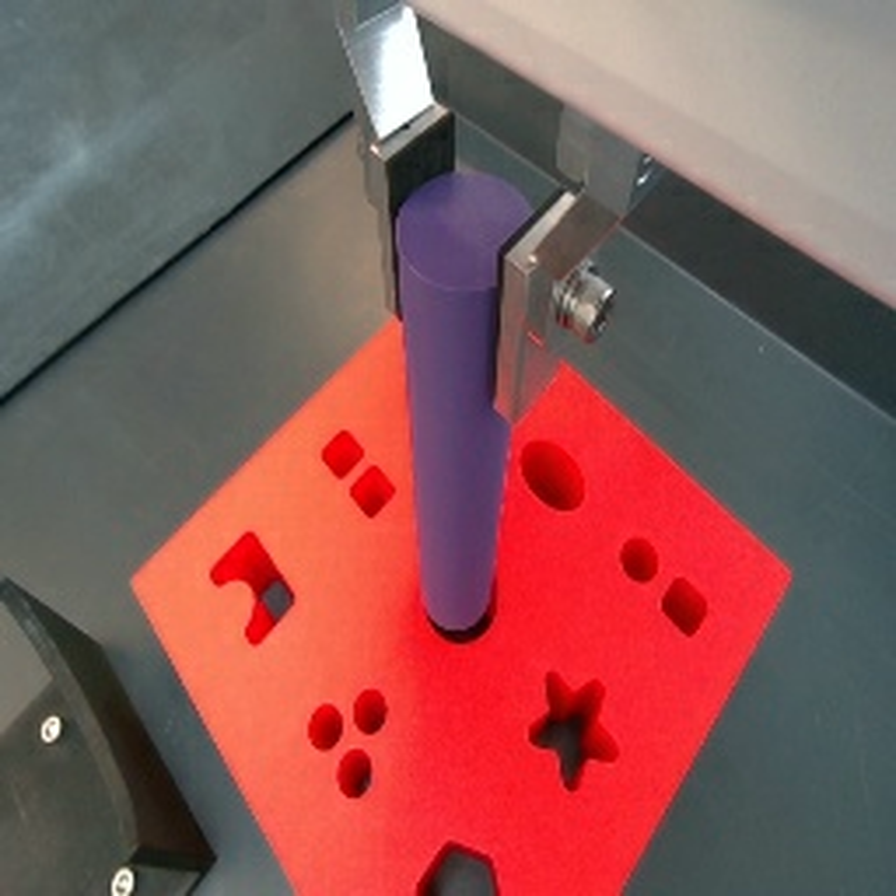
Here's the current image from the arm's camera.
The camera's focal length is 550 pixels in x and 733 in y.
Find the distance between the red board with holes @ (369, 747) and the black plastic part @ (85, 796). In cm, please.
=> 15.8 centimeters
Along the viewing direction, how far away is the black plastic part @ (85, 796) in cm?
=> 27.4 centimeters
